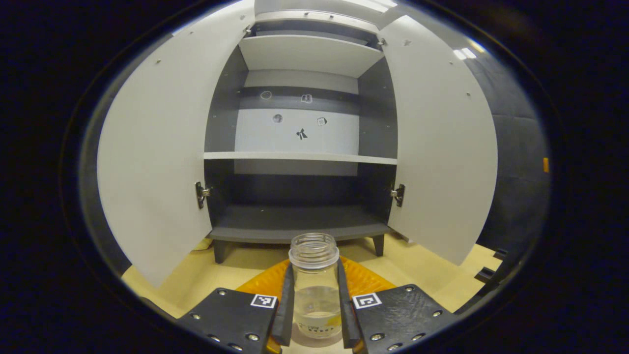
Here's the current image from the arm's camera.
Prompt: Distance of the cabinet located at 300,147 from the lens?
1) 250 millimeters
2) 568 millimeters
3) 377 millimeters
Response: 2) 568 millimeters

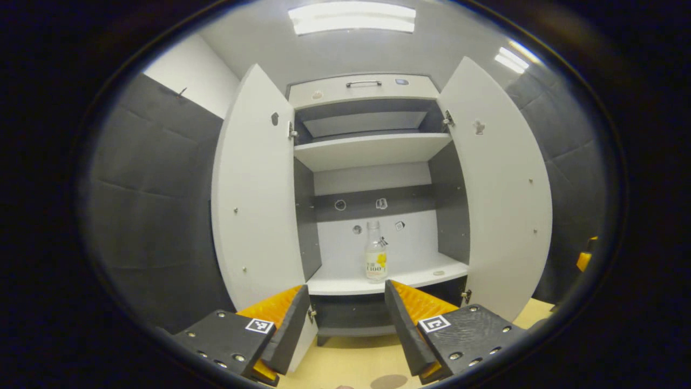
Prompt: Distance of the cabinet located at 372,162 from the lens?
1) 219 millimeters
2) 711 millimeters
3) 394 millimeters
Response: 2) 711 millimeters

